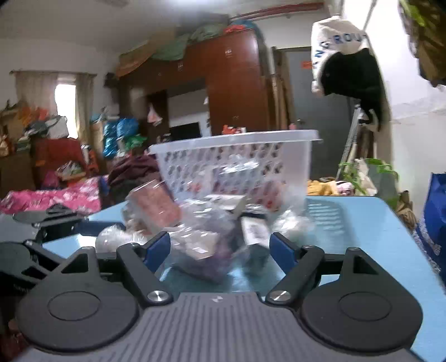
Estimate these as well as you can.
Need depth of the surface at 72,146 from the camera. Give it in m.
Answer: That's 2.628 metres.
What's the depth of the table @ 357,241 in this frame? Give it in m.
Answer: Its depth is about 0.200 metres.
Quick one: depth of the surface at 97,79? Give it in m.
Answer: Approximately 3.215 metres.
